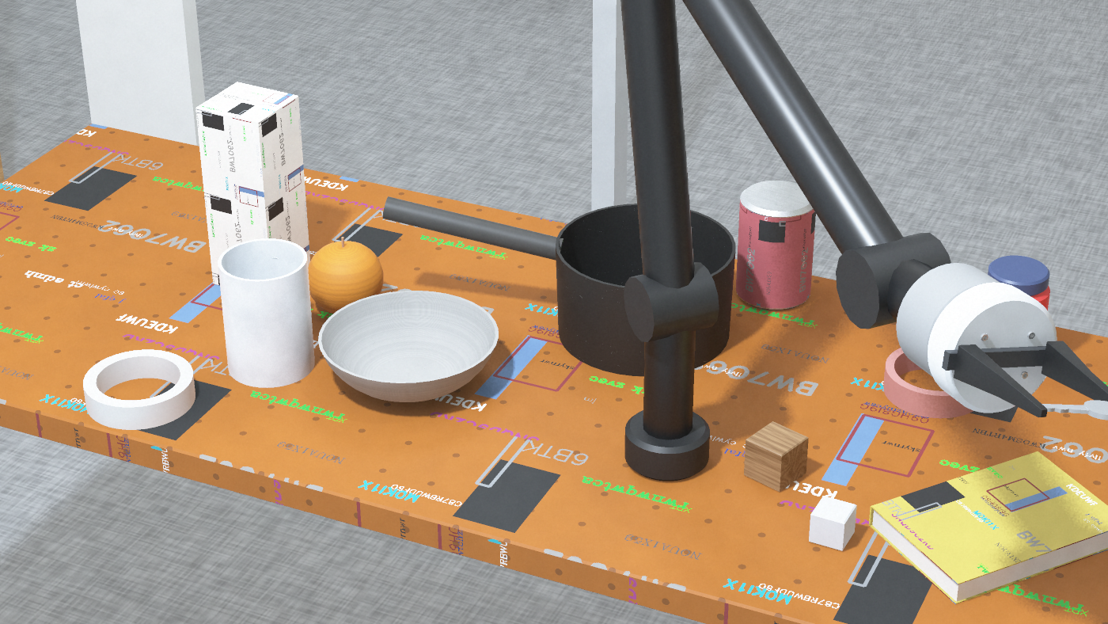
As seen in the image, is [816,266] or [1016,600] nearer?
[1016,600]

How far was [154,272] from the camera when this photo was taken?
2.105 m

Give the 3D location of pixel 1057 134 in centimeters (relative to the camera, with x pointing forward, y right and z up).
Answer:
(411.8, 100.2, 35.3)

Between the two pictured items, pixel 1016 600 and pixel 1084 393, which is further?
pixel 1016 600

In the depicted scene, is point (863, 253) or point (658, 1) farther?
point (658, 1)

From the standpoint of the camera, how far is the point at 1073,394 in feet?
6.235

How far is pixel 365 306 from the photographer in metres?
1.961

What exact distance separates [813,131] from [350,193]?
2.902 feet

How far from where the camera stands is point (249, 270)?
1937 mm

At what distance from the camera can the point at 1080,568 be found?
1675mm

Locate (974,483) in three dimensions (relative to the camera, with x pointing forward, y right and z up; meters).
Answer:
(1.743, 0.354, -0.144)

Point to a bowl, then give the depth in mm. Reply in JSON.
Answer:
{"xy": [408, 344], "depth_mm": 1966}

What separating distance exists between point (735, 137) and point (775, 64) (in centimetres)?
262.4

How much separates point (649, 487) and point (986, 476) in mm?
285

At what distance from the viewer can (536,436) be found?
1.844 meters

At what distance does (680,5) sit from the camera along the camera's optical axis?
471.0 centimetres

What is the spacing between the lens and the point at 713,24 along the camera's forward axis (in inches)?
60.22

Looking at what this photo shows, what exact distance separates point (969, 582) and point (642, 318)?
0.339 metres
